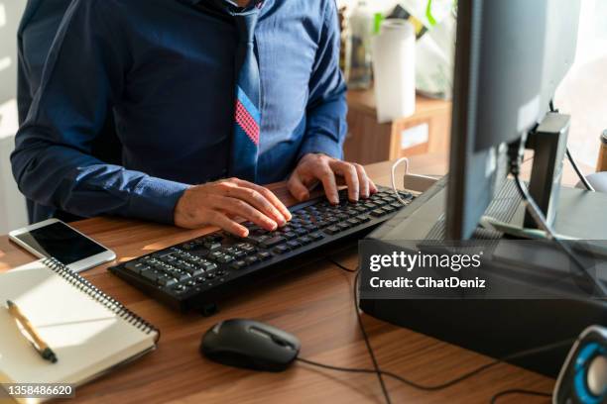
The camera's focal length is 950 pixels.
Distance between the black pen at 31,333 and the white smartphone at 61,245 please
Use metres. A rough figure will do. 0.25 metres
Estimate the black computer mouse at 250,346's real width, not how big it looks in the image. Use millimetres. 49 millimetres
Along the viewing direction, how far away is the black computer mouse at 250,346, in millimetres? 979 millimetres
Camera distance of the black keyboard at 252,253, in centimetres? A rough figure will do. 113 centimetres
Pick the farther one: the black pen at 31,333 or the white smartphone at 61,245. The white smartphone
